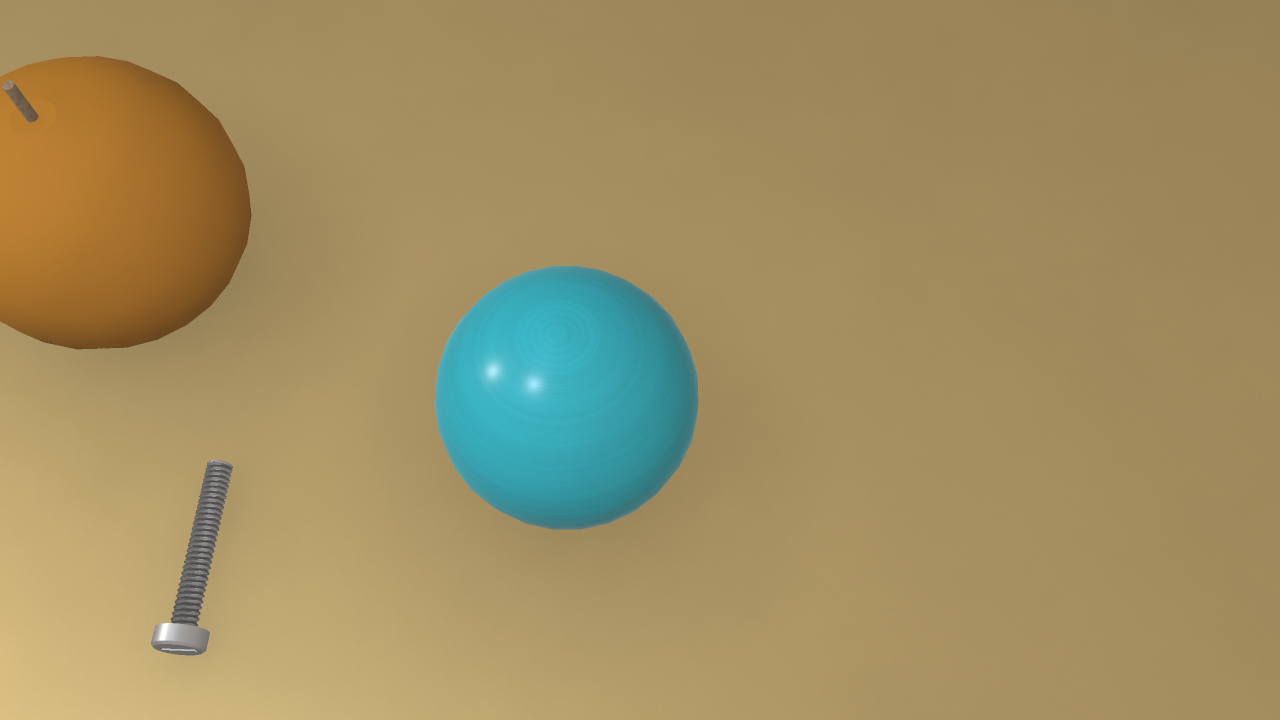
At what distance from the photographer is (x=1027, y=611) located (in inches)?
9.95

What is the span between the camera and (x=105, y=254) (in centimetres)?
24.2

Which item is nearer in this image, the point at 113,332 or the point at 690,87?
the point at 113,332

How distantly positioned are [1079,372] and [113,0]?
295 mm

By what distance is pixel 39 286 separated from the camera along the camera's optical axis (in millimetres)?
242

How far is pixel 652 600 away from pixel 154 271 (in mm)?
131

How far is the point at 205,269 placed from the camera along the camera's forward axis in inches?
10.24

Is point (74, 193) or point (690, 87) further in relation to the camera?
point (690, 87)

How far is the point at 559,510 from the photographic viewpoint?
0.754 feet

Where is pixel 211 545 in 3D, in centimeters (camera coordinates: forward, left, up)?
(25.6, 9.6, -4.2)

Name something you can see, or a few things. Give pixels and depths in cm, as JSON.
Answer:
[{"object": "bolt", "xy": [196, 568], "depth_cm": 25.2}]

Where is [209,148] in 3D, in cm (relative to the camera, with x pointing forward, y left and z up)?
(25.8, 9.7, 4.8)

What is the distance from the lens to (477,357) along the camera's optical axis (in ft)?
0.741

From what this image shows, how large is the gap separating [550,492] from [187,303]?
10.2 cm

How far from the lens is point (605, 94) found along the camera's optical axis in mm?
323

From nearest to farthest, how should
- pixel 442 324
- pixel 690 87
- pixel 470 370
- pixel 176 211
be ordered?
pixel 470 370, pixel 176 211, pixel 442 324, pixel 690 87

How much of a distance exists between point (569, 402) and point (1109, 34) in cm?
21.3

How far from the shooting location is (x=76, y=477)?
0.271 m
